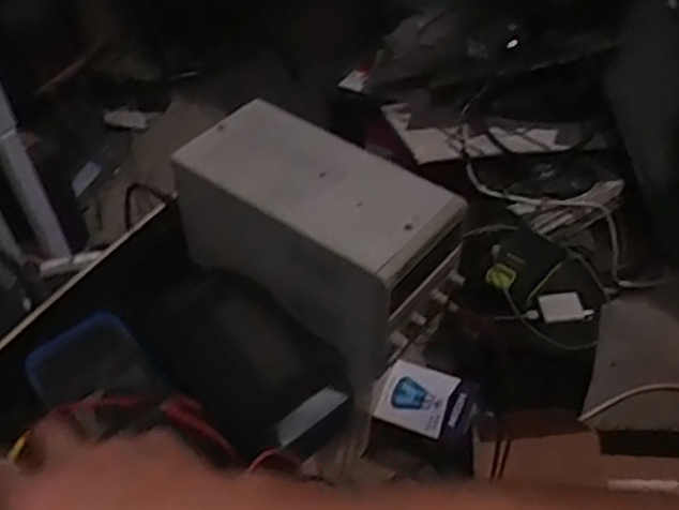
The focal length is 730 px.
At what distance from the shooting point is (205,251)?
760 mm

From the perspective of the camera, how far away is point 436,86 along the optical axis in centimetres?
110.8

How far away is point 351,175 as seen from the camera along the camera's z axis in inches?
26.64

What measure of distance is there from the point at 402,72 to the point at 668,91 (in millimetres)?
395

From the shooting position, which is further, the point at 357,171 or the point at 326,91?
the point at 326,91

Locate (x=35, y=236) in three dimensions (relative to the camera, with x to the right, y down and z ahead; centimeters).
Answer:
(-48.6, -3.0, 116.5)

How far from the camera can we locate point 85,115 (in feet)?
4.744

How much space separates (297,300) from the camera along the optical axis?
70.2 centimetres

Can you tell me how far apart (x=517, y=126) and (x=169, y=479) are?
0.893 m

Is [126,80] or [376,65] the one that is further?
[126,80]

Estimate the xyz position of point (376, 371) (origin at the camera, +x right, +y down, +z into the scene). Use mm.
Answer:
(35, 110, 691)

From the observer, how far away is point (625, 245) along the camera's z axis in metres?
1.086

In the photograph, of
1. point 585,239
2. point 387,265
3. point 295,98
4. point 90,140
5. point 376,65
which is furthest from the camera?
point 295,98

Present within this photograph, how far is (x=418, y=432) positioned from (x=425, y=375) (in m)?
0.075

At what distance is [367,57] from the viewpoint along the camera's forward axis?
3.996ft

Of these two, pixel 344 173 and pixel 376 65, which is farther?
pixel 376 65

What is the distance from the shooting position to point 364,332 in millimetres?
655

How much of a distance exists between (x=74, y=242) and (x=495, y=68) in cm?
76.3

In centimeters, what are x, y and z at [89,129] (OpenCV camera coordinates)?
(-49.3, -24.8, 143.3)

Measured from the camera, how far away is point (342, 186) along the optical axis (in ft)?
2.188

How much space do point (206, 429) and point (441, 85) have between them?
69.1 centimetres

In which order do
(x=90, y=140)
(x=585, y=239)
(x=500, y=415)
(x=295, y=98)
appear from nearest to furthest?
1. (x=500, y=415)
2. (x=585, y=239)
3. (x=90, y=140)
4. (x=295, y=98)

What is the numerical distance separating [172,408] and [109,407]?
0.054 meters
